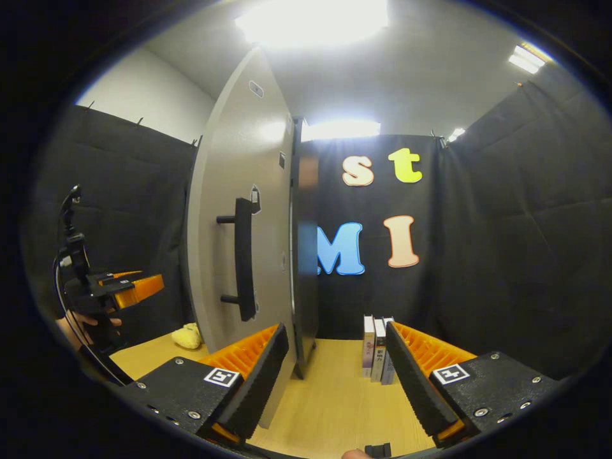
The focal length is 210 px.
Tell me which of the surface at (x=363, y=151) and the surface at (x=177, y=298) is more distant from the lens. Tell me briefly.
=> That's the surface at (x=363, y=151).
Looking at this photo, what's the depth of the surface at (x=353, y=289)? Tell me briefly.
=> About 79.4 cm.
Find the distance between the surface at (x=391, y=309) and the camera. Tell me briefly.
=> 72.9 cm, roughly.
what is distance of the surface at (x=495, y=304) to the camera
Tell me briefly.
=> 45.5 cm from the camera.
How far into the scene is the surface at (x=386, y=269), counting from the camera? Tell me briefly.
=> It's 77.3 cm away.
